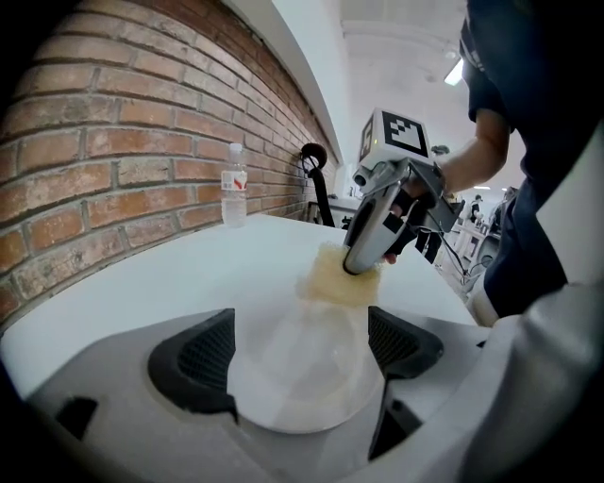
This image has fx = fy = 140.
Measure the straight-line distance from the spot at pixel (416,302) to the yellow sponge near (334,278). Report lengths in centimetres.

14.0 centimeters.

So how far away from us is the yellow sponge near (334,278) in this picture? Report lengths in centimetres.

15.2 centimeters.

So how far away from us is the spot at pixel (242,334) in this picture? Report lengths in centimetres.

11.6 centimeters.

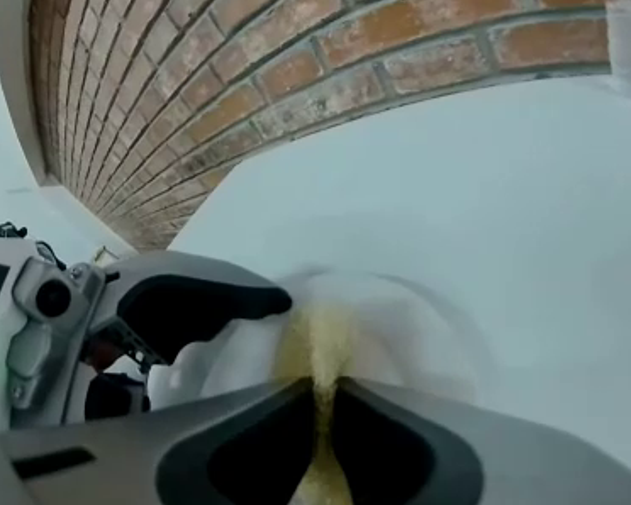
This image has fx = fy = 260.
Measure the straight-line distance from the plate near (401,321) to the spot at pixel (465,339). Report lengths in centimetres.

3.3 centimeters.

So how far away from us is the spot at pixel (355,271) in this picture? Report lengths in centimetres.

16.0 centimeters.

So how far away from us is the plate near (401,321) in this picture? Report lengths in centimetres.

12.4 centimeters.

